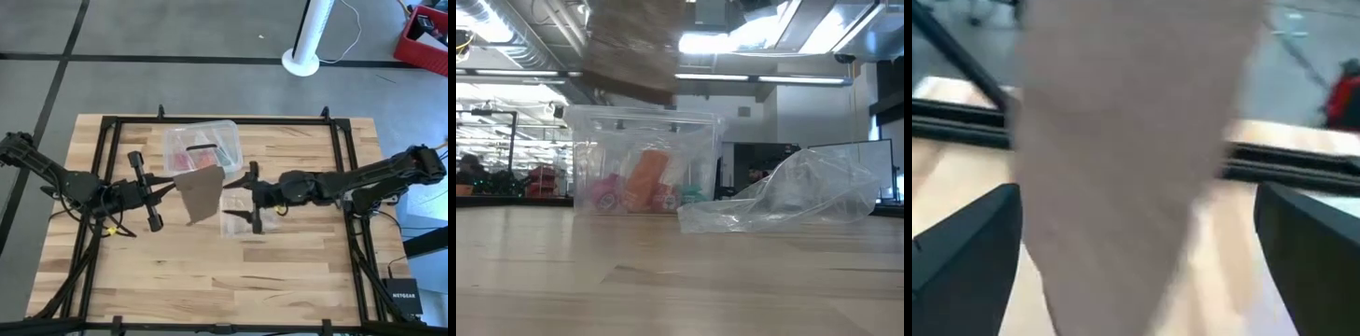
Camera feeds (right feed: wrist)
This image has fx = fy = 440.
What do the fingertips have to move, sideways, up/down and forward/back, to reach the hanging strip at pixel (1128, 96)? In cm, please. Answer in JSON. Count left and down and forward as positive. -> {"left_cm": 0.3, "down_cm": -2.5, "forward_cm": 1.1}
